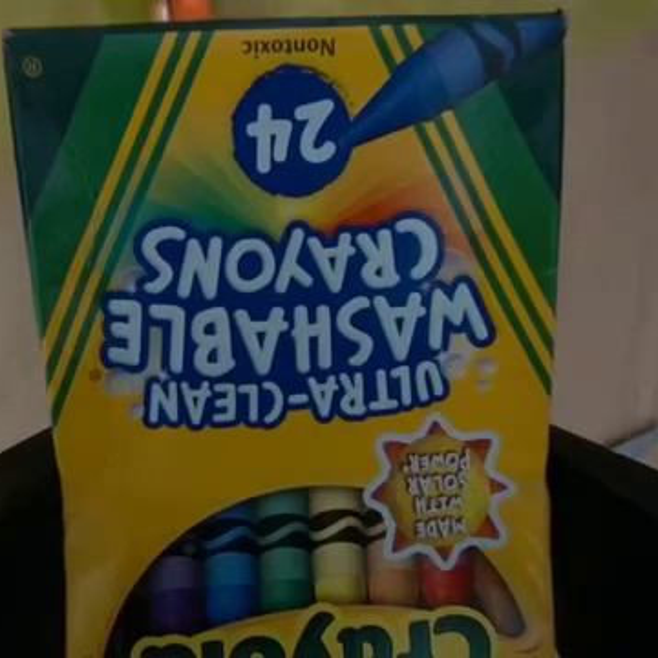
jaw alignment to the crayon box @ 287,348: Left 5mm, then up 24mm.
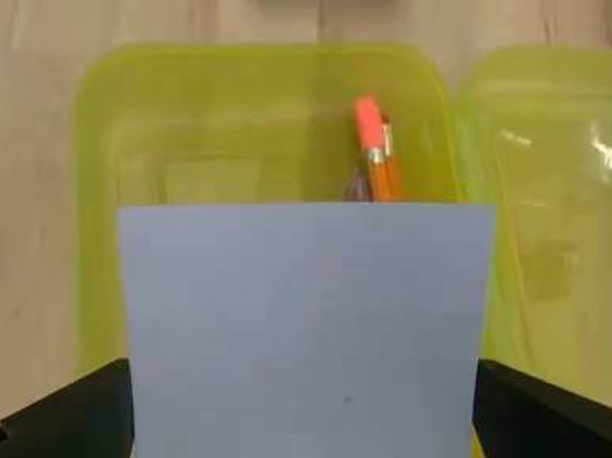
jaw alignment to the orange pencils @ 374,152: Right 37mm, then up 33mm.
